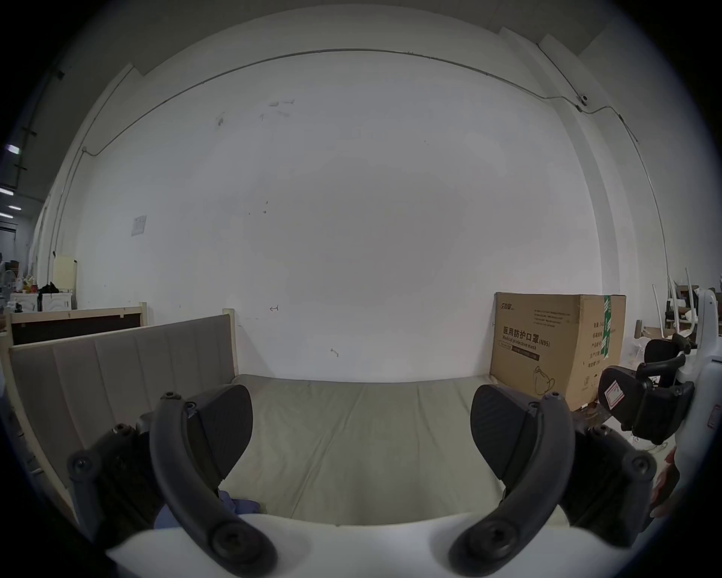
Between the spot at pixel (456, 289) and the spot at pixel (417, 412), which is nearer the lens?
Measured from the camera, the closer of the spot at pixel (417, 412) and the spot at pixel (456, 289) is the spot at pixel (417, 412).
Quick check: how far is the spot at pixel (205, 343) from the spot at pixel (480, 153)?
The direct distance between the spot at pixel (205, 343) and the spot at pixel (480, 153) works out to 191.4 cm.
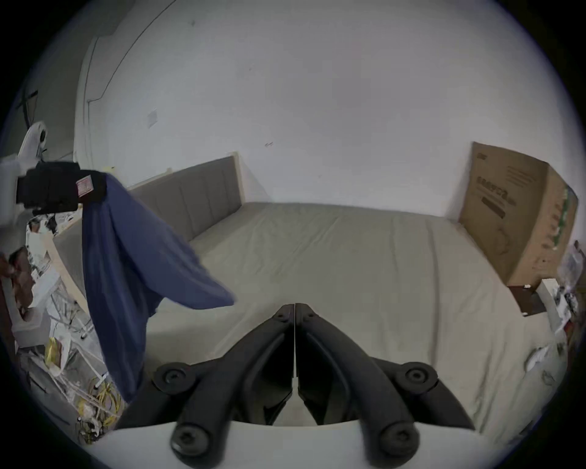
Between the spot at pixel (324, 356) and the spot at pixel (334, 235), which is nearer the lens?
Measured from the camera, the closer of the spot at pixel (334, 235) and the spot at pixel (324, 356) is the spot at pixel (324, 356).
Quick check: how far is the spot at pixel (336, 139) from the spot at pixel (361, 308)?
The direct distance between the spot at pixel (336, 139) and the spot at pixel (361, 308) works out to 84.6 cm.
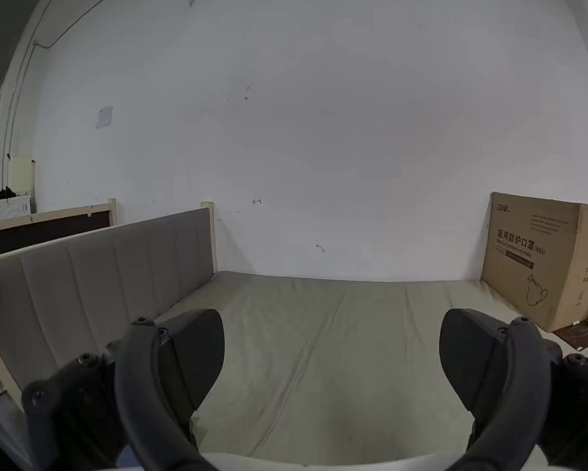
Between the spot at pixel (216, 243) and the spot at pixel (256, 102), which is nearer the lens?
Measured from the camera, the closer of the spot at pixel (256, 102) and the spot at pixel (216, 243) is the spot at pixel (256, 102).
Quick check: how far is the spot at pixel (216, 243) from the spot at pixel (256, 102)?
The direct distance between the spot at pixel (216, 243) and the spot at pixel (256, 102) works out to 78.8 cm.
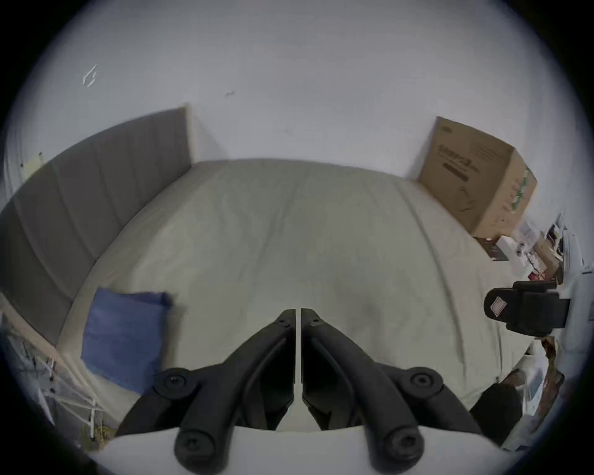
Between the spot at pixel (240, 207) and the spot at pixel (268, 181), which is nearer the lens?
Measured from the camera, the closer of the spot at pixel (268, 181) and the spot at pixel (240, 207) is the spot at pixel (240, 207).
Quick check: how far is the spot at pixel (357, 132) from the spot at pixel (176, 138)?
The direct distance between the spot at pixel (357, 132) and the spot at pixel (176, 138) works out to 98.4 cm.
